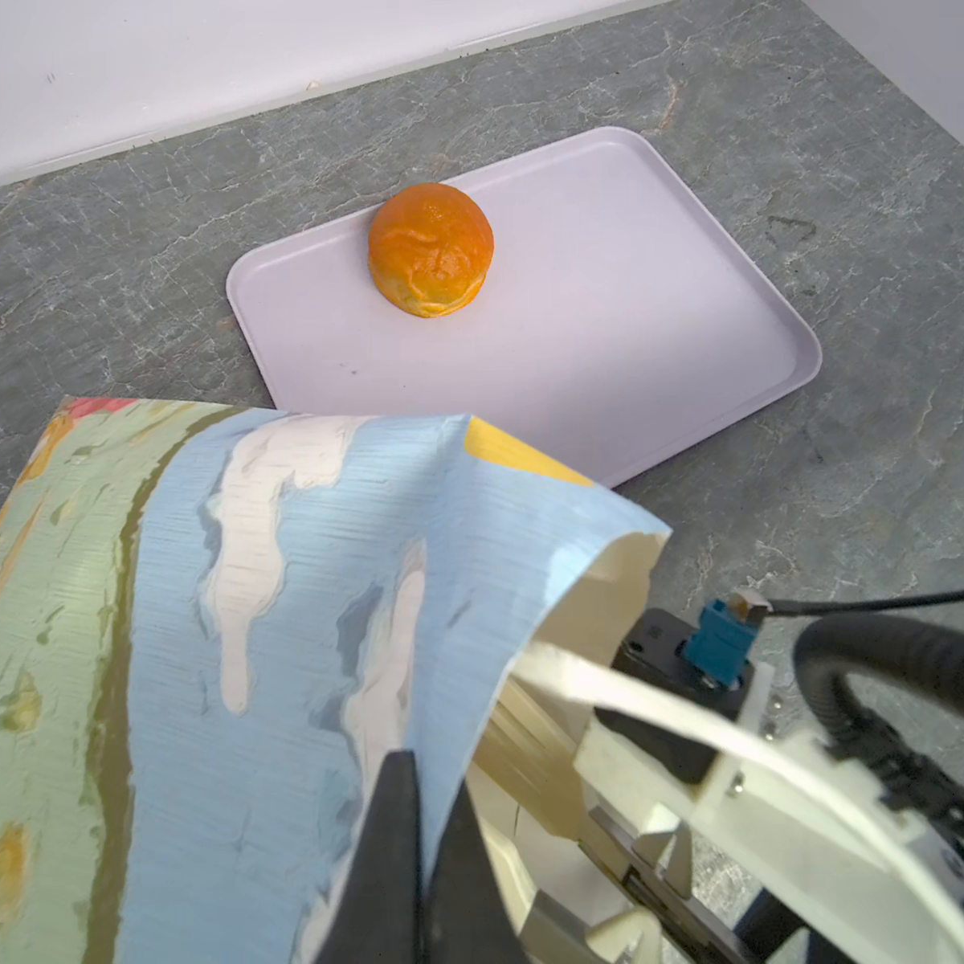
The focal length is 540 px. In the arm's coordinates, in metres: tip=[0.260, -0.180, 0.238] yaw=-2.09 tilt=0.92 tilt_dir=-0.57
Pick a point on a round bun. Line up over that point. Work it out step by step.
Round bun: at (428, 238)
Where the gripper would land: (380, 768)
Offset right in the image: about 0.029 m
Offset up in the image: about 0.304 m
Image right, in the arm's axes = (cos(yaw), sin(yaw)) = (cos(-2.09), sin(-2.09)) = (-0.496, -0.868)
Image up, in the arm's axes = (-sin(yaw), cos(yaw)) = (0.868, -0.496)
Move = offset right * image right + offset up * image up = 0.029 * (-0.496, -0.868) + 0.304 * (0.868, -0.496) = (0.249, -0.176) m
New position = tip + move = (0.260, -0.180) + (0.249, -0.176) = (0.509, -0.356) m
Distance to move = sqrt(0.249^2 + (-0.176)^2) = 0.305 m
Lined up already (within 0.02 m)? 0.305 >= 0.02, so no
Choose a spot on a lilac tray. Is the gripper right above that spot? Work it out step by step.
Lilac tray: at (627, 336)
Where the gripper would land: (380, 768)
Offset right in the image: about 0.181 m
Offset up in the image: about 0.268 m
Image right, in the arm's axes = (cos(yaw), sin(yaw)) = (cos(-2.09), sin(-2.09)) = (-0.496, -0.868)
Image up, in the arm's axes = (-sin(yaw), cos(yaw)) = (0.868, -0.496)
Move = offset right * image right + offset up * image up = 0.181 * (-0.496, -0.868) + 0.268 * (0.868, -0.496) = (0.143, -0.290) m
New position = tip + move = (0.260, -0.180) + (0.143, -0.290) = (0.403, -0.470) m
Distance to move = sqrt(0.143^2 + (-0.290)^2) = 0.323 m
Lined up (within 0.02 m)? 0.323 >= 0.02, so no
